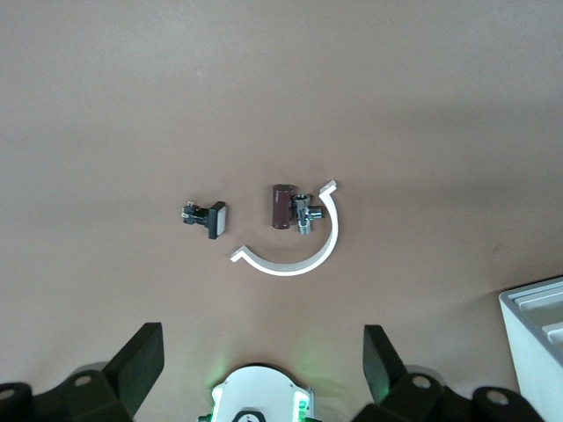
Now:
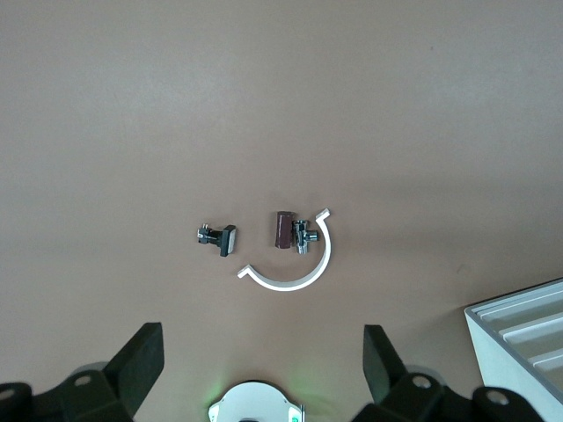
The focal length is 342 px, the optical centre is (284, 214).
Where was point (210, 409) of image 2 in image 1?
[214, 390]
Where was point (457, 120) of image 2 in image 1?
[509, 59]
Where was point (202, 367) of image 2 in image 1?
[202, 349]
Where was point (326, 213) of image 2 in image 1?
[332, 186]
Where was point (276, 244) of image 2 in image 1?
[273, 224]
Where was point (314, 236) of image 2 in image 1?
[318, 214]
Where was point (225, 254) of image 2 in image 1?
[214, 236]
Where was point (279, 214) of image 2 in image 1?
[275, 188]
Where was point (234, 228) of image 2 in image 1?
[223, 205]
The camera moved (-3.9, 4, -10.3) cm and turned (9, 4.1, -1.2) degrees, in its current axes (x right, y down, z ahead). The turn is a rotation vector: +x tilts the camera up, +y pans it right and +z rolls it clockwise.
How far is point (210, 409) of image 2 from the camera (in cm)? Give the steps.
Match in image 1: (214, 390)
Lens distortion: small
With the camera's turn undone = (214, 390) rotated by (-9, -4.1, 1.2) degrees = (175, 467)
Shift in y = 467 − 409 = 58 px
Pixels from centre = 467 − 214 = 253 px
Depth = (focal length × move down − pixels from centre × move ahead) ÷ shift = (342 × 4 − 253 × (-10.3)) ÷ 58 = (1368 − (-2605.9)) ÷ 58 = 3973.9 ÷ 58 = 68.5 cm
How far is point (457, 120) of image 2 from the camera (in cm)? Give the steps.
Match in image 1: (509, 59)
Lens distortion: small
With the camera's turn undone = (509, 59) rotated by (-9, -4.1, 1.2) degrees = (467, 129)
Shift in x = 467 − 457 = 10 px
Pixels from centre = 467 − 284 = 183 px
Depth = (focal length × move right − pixels from centre × move ahead) ÷ shift = (342 × (-3.9) − 183 × (-10.3)) ÷ 10 = (-1333.8 − (-1884.9)) ÷ 10 = 551.1 ÷ 10 = 55.1 cm
